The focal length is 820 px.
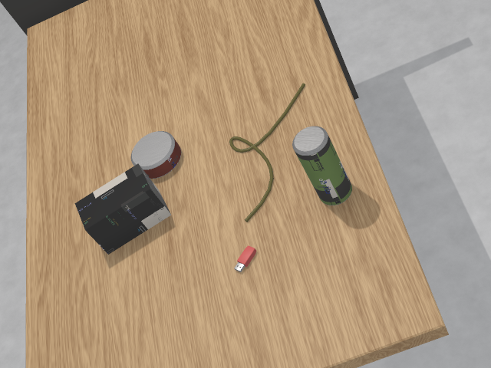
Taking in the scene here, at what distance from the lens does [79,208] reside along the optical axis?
1336 millimetres

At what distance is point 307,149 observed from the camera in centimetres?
114.7

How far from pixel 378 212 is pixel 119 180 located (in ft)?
1.41

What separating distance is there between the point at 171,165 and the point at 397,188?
2.528 ft

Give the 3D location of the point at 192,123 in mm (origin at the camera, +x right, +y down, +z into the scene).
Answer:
(-95, -109, 1471)

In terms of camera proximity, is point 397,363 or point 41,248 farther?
point 397,363

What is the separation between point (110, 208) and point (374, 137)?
39.08 inches

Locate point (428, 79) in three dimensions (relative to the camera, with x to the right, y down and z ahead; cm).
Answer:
(48.6, -27.8, 216.7)

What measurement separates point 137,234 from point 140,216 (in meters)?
0.04

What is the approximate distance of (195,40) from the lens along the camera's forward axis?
1.61 meters

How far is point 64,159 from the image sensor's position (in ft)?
5.08

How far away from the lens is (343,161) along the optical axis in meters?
1.29

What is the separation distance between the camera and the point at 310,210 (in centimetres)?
125.4

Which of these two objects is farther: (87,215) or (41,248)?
(41,248)

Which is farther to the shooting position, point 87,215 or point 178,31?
point 178,31

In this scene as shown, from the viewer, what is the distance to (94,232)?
4.309ft

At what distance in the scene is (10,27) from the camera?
312.2cm

